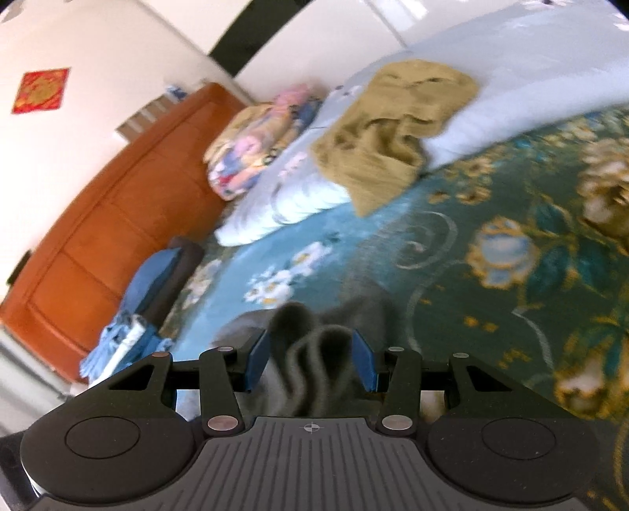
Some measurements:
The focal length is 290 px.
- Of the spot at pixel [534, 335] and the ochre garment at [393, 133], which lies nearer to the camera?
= spot at pixel [534, 335]
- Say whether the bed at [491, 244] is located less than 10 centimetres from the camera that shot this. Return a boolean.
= false
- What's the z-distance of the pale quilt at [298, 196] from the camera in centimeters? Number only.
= 56.3
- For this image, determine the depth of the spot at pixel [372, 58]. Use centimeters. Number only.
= 129.7
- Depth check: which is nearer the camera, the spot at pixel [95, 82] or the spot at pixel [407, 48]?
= spot at pixel [407, 48]
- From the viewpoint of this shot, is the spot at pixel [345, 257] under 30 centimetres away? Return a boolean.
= false
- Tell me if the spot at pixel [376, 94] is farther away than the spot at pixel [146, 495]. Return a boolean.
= true
